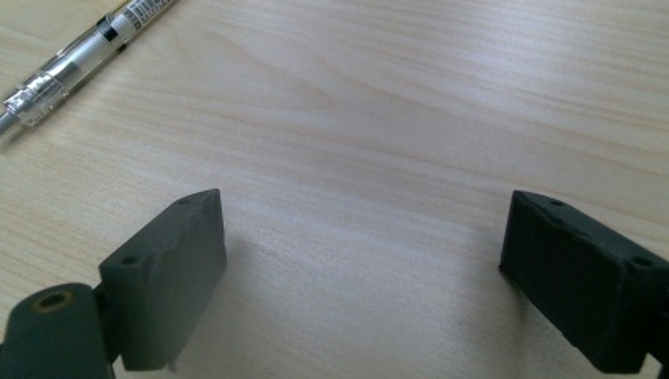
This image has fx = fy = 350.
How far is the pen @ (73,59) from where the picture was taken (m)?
0.130 metres.
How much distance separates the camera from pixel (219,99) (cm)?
13.1 centimetres.
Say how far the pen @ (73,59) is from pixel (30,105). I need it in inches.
0.9 inches.
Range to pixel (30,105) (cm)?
12.1 centimetres.
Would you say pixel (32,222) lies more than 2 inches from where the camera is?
Yep.
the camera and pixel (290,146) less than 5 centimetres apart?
Nope.
